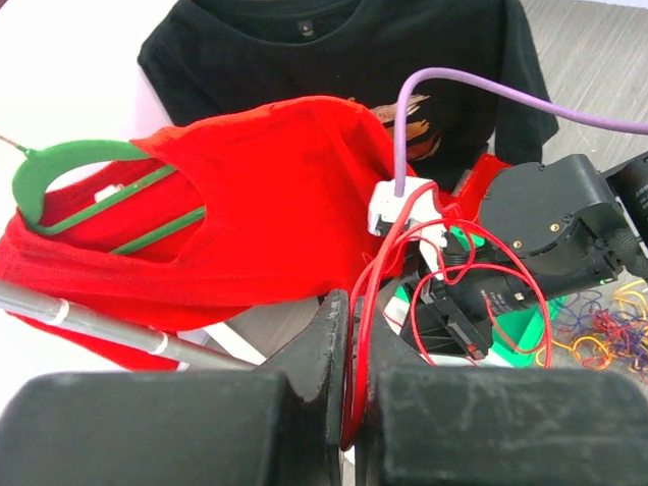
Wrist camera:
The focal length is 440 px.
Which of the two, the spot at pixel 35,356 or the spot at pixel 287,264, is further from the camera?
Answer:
spot at pixel 35,356
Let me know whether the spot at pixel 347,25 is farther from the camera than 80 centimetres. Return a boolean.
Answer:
false
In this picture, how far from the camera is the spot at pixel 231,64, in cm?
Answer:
48.6
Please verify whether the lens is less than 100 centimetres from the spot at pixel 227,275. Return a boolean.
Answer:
true
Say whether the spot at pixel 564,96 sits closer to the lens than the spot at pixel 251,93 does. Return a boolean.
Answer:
false
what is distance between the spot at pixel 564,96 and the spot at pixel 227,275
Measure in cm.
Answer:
58.9
